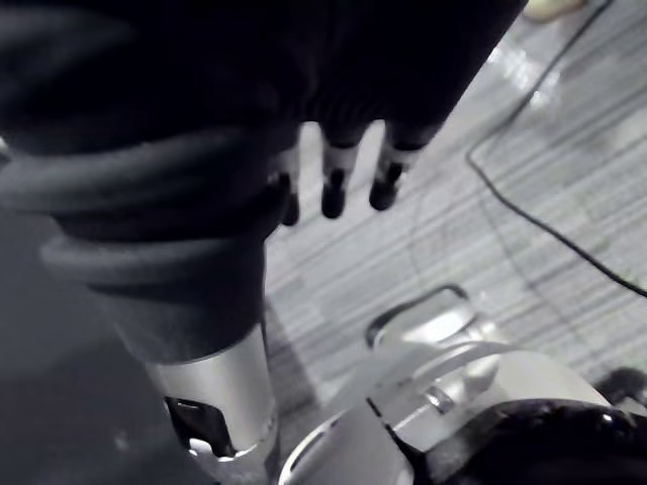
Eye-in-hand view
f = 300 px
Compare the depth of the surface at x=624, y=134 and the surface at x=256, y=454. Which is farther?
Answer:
the surface at x=624, y=134
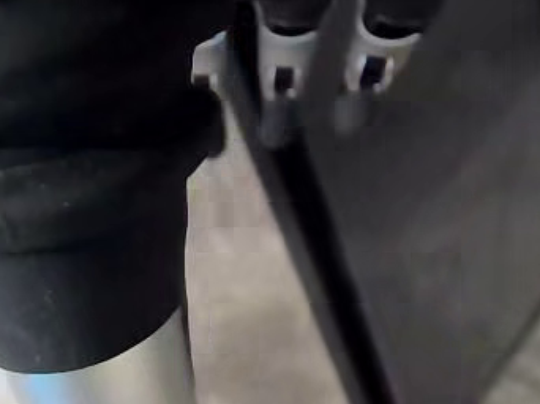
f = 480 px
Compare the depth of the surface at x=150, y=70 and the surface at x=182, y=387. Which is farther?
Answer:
the surface at x=182, y=387
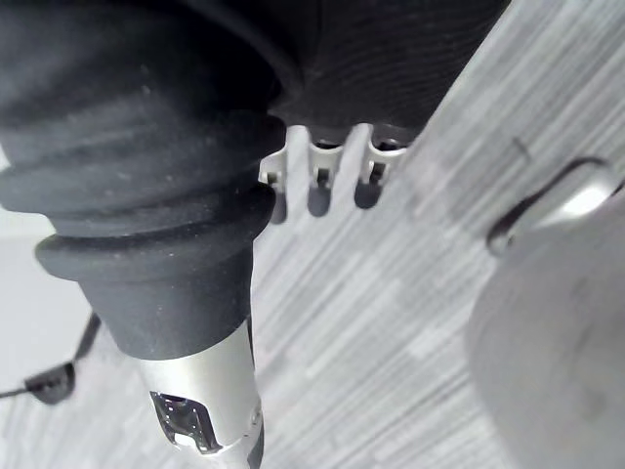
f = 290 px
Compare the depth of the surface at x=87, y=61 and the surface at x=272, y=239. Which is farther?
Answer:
the surface at x=272, y=239
